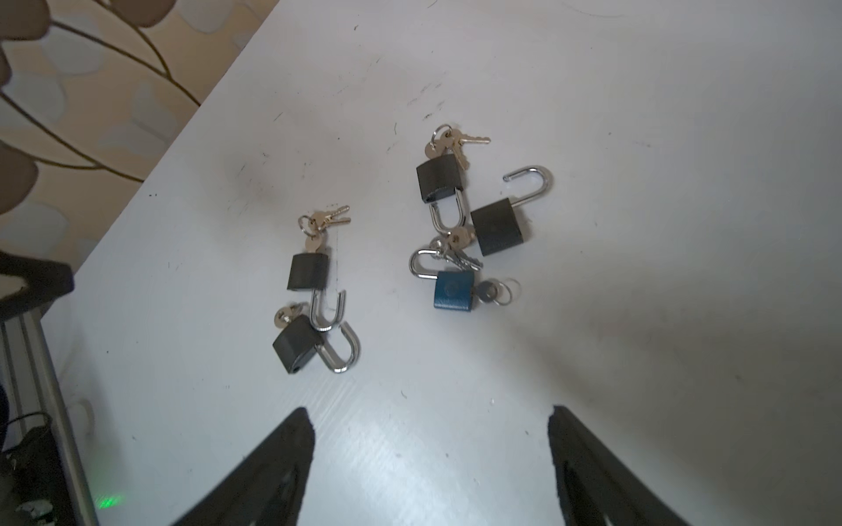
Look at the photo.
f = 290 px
1. What is the camera-relative position of the key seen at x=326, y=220, in cm, with the axes x right, y down, z forward?
-9.3, -3.0, 26.0
